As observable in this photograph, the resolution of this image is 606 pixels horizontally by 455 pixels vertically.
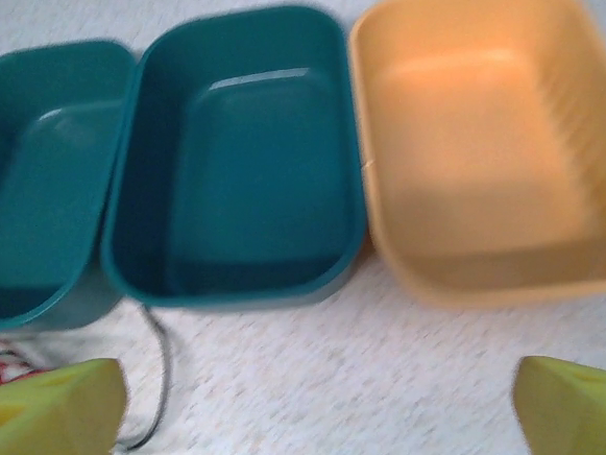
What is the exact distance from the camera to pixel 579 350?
0.790 ft

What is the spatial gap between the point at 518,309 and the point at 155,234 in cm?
25.5

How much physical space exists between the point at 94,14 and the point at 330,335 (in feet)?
1.52

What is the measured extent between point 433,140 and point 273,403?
226mm

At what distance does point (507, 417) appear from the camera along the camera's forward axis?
0.762 ft

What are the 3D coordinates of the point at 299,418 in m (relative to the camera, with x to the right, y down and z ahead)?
(-0.002, 0.118, 0.252)

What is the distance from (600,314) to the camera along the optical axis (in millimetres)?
247

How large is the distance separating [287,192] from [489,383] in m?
0.19

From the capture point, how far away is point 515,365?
24.3 centimetres

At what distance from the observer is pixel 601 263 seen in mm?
253

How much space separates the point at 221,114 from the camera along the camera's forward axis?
0.37 metres

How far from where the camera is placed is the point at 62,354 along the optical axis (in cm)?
29.8

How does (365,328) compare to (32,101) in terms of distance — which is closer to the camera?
(365,328)

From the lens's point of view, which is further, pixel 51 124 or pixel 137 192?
pixel 51 124

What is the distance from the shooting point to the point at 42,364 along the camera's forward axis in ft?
0.96

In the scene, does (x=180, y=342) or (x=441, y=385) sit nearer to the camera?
(x=441, y=385)

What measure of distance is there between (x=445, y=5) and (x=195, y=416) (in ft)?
1.15

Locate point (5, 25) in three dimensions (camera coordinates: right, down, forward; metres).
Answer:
(-0.359, -0.244, 0.497)

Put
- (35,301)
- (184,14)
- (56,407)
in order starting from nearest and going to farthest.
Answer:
(56,407), (35,301), (184,14)

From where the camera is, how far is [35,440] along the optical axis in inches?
2.65

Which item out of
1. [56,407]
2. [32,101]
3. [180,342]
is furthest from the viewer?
[32,101]

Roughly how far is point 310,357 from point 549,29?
30.0cm

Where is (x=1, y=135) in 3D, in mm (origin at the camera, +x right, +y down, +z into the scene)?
(-274, -84, 374)
